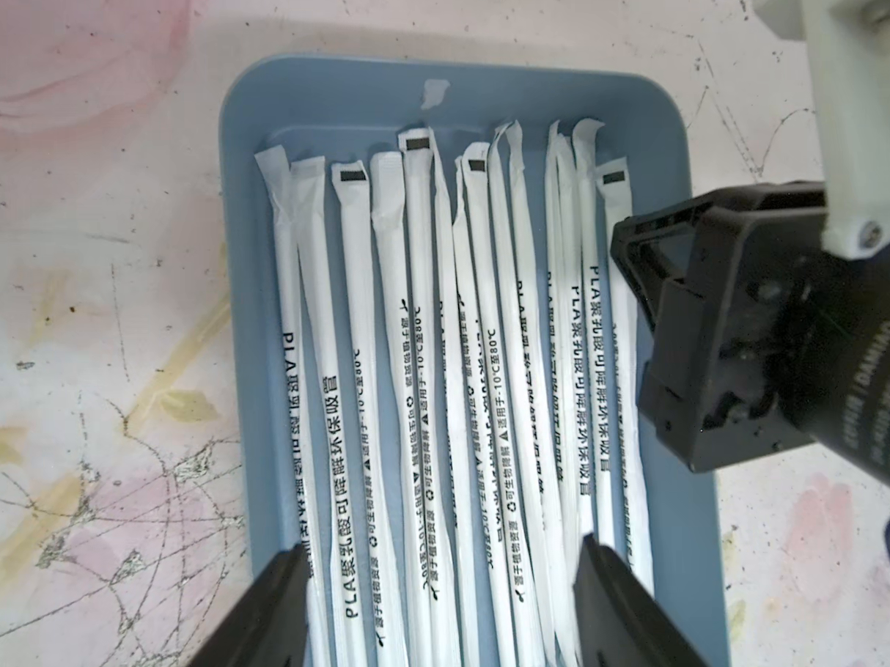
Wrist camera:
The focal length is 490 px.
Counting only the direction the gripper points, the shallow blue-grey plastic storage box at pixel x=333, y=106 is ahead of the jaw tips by 5.6 inches.
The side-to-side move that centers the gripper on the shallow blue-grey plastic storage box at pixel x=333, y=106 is 1.7 inches to the left.
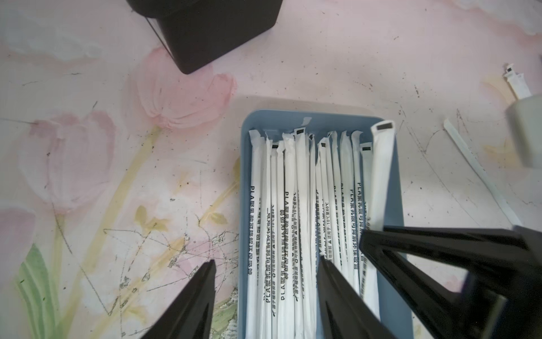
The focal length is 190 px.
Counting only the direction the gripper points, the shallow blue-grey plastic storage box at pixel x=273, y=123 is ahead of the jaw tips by 6.4 inches.
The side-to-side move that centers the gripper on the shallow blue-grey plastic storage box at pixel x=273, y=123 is 0.3 inches to the right.
